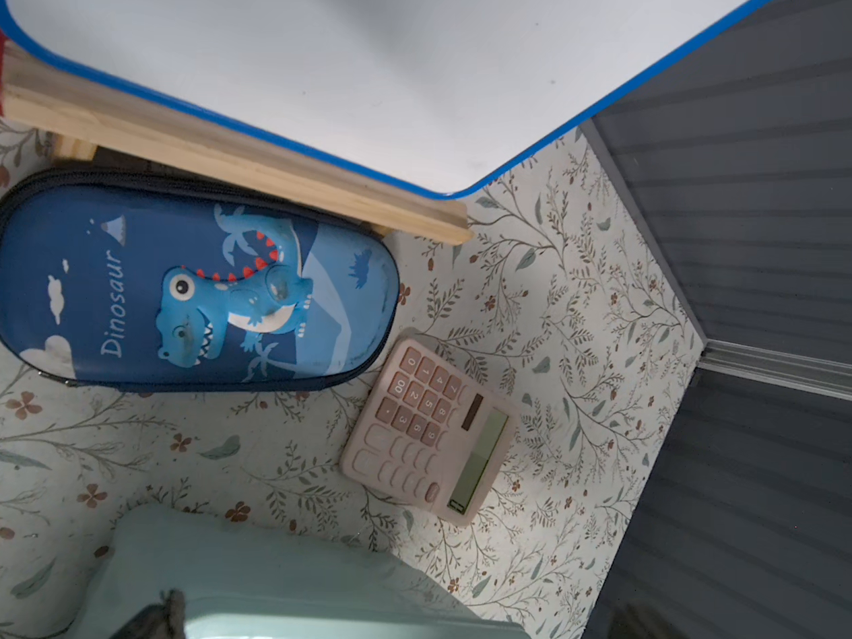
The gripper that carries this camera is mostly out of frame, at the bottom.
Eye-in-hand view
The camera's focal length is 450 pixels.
What is the two-direction offset between the gripper axis and the blue dinosaur pencil case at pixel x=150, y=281? I need it in mm. Roughly is fine. Say it as you would aloud.
Answer:
left: one hundred twenty-three millimetres / up: twenty millimetres
How far is it, along the gripper's heading, from the fingertips to the calculator at pixel x=428, y=444? I need it in mm. Roughly is fine. Say it as you would aloud.
Answer:
two hundred sixty-two millimetres
I need the approach-axis distance from the fingertips to the blue dinosaur pencil case. I need it in mm. Roughly is fine. Say it as you would aloud.
Answer:
one hundred sixty-five millimetres
Please report the left/right offset of the calculator at pixel x=428, y=444 from the gripper. I need it in mm. Roughly is fine. Say it as you would aloud.
Answer:
right: thirty-four millimetres
